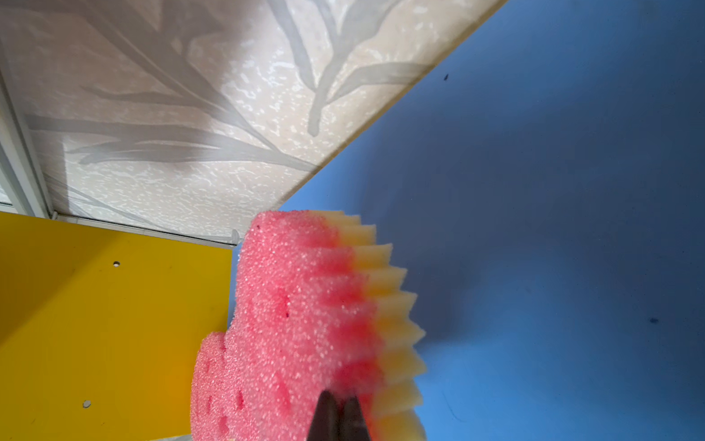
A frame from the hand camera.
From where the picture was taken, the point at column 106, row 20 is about 20.9 centimetres away.
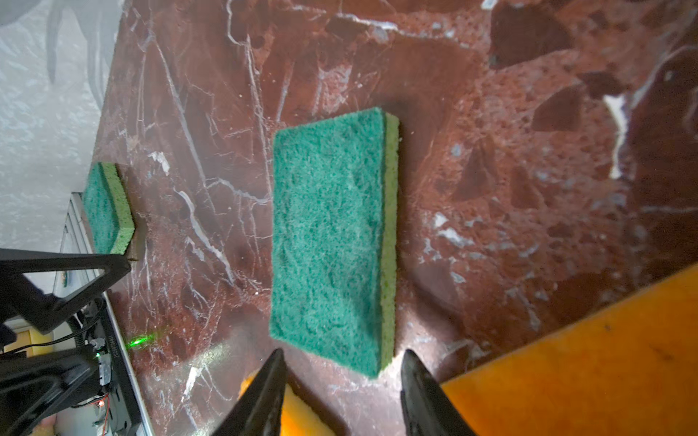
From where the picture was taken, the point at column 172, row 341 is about 25.3 centimetres away.
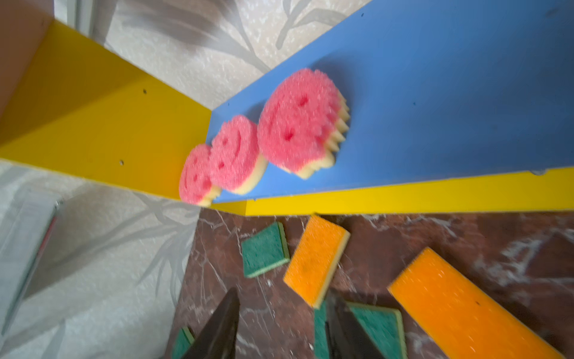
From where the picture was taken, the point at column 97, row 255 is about 55.0 centimetres away.
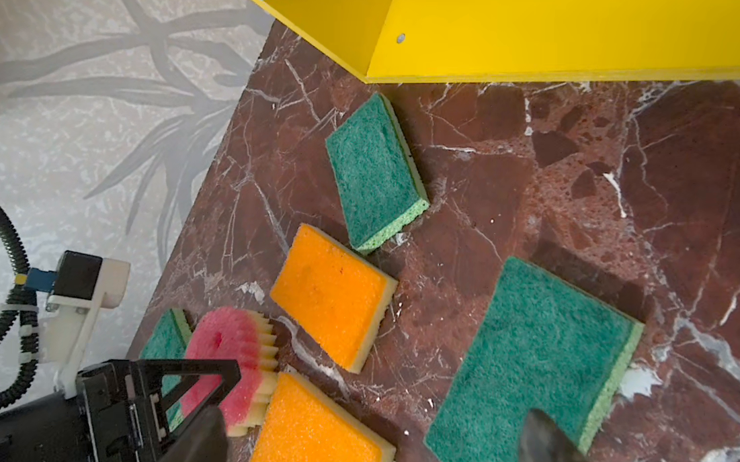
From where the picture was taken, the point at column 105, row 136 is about 59.3 centimetres away.
